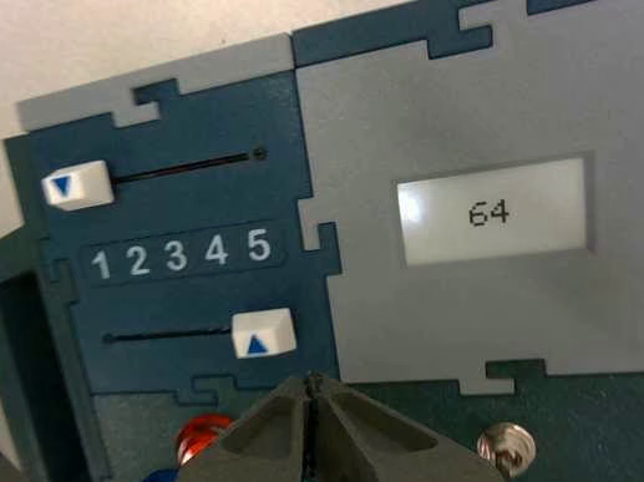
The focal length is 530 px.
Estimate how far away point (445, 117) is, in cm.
14.7
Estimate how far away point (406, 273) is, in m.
0.16
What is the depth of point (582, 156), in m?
0.14
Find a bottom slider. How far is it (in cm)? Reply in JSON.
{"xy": [262, 331], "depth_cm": 16.3}
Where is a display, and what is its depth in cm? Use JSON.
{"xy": [493, 212], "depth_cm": 15.0}
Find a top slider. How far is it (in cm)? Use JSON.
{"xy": [77, 187], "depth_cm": 16.6}
